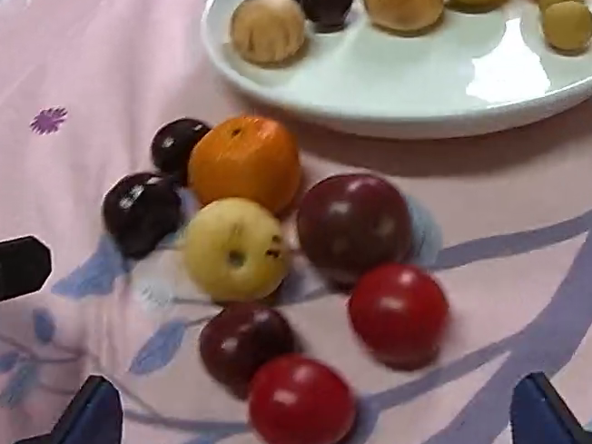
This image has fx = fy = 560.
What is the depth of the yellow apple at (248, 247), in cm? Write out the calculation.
True size ≈ 3.8 cm
Opposite edges: (185, 268), (284, 236)
Size in the image = √((284 − 185)² + (268 − 236)²) = 104 px
Distance = focal length × true size ÷ size in the image = 560 × 3.8 ÷ 104 = 20.5 cm
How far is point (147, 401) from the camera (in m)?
0.189
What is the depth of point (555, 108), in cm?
21.1
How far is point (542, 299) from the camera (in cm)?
18.8
